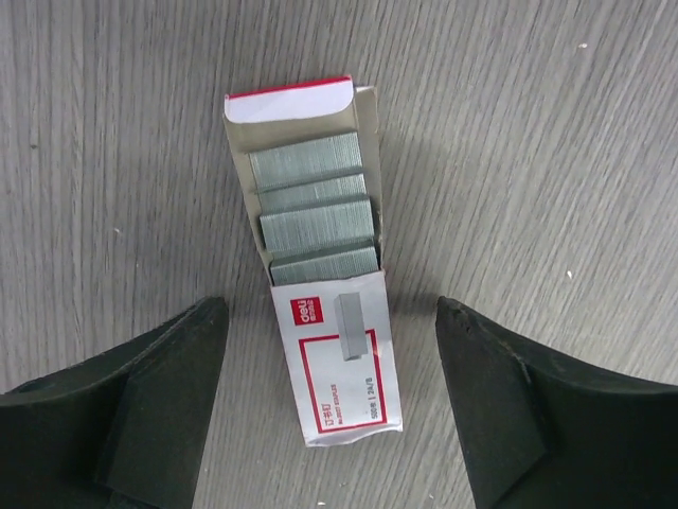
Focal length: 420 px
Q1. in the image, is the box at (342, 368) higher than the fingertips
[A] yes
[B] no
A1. B

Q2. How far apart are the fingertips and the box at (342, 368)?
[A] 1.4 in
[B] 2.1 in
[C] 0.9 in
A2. C

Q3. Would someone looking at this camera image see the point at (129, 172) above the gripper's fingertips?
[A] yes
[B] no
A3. A

